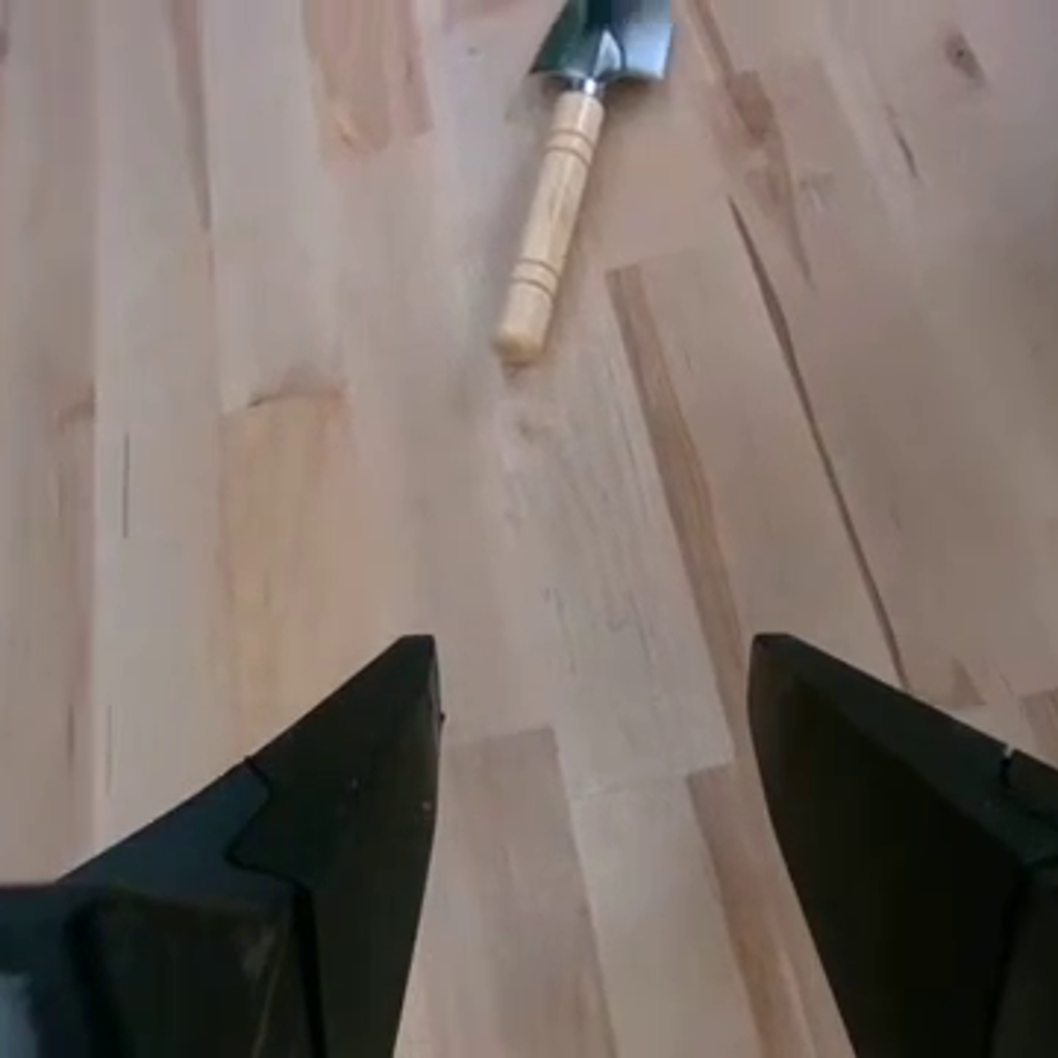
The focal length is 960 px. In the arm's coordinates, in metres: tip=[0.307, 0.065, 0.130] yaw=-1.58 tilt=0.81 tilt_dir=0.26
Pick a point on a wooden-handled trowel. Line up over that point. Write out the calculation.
Wooden-handled trowel: at (609, 54)
Where the gripper would land: (719, 822)
Error right in the image ≈ -0.015 m
Error up in the image ≈ 0.245 m
Image right, in the arm's axes = (cos(yaw), sin(yaw)) = (cos(-1.58), sin(-1.58)) = (-0.009, -1.000)
Image up, in the arm's axes = (-sin(yaw), cos(yaw)) = (1.000, -0.009)
Move = error right × image right + error up × image up = -0.015 × (-0.009, -1.000) + 0.245 × (1.000, -0.009) = (0.245, 0.013) m
Goal = tip + move = (0.307, 0.065) + (0.245, 0.013) = (0.552, 0.078) m
Length of the move = √(0.245² + 0.013²) = 0.245 m
Already lined up (within 0.02 m)? 0.245 ≥ 0.02, so no
